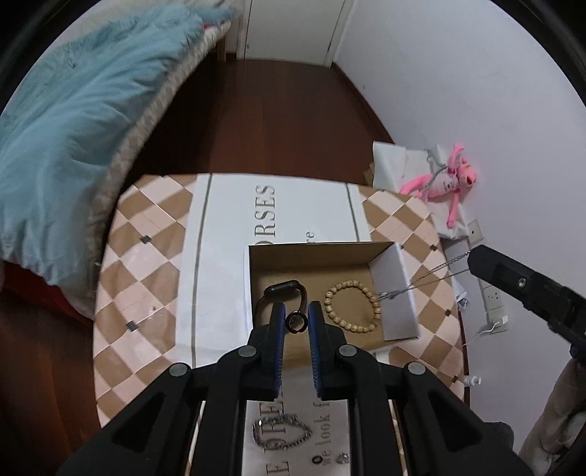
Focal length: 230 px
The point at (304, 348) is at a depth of 250 mm.
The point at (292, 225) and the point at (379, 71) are 1491 mm apart.
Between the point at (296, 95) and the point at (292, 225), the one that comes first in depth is the point at (292, 225).
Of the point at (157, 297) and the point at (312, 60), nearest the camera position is the point at (157, 297).
